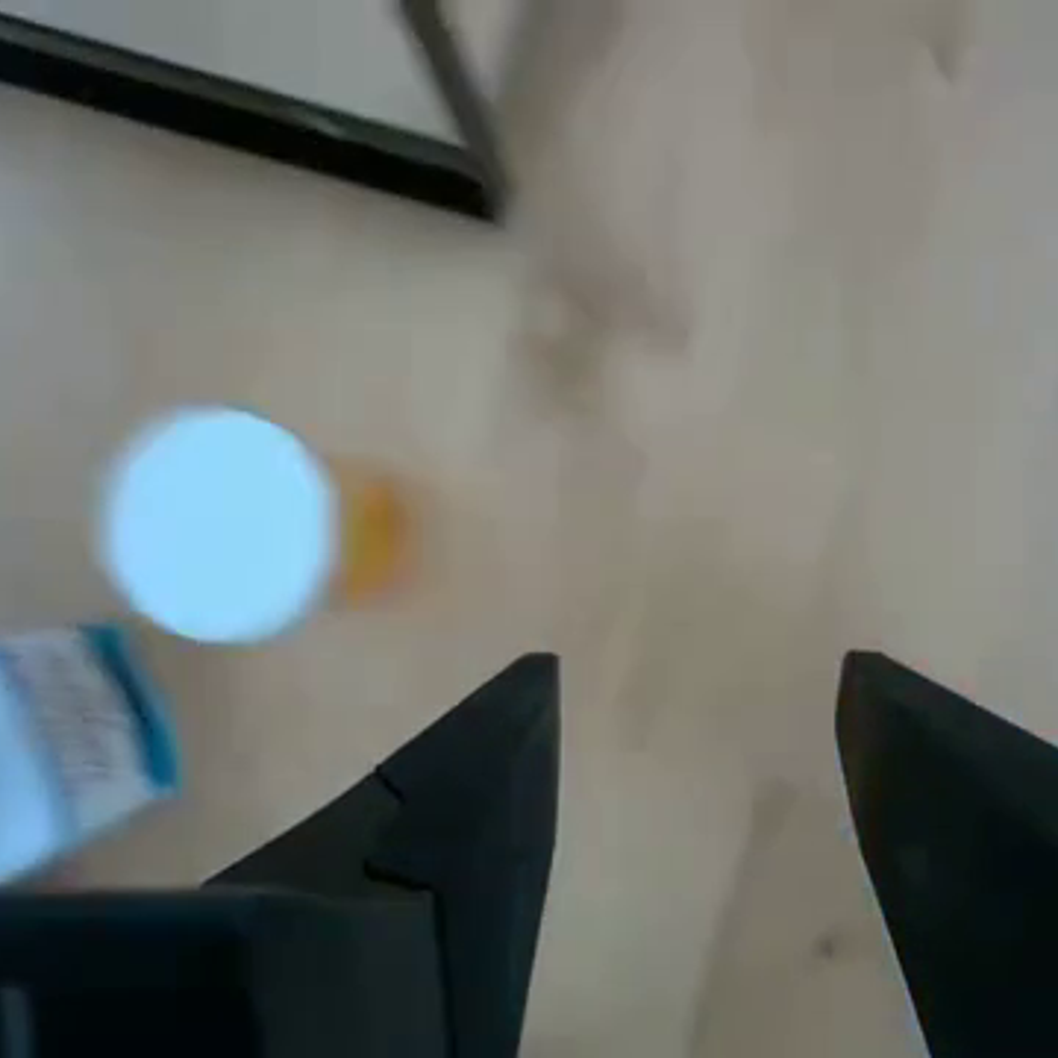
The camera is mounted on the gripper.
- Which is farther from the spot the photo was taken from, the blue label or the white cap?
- The blue label sits farther back.
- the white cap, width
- My estimate is 4.7 centimeters.
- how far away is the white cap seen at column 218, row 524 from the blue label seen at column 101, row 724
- Close to 7.1 centimeters.
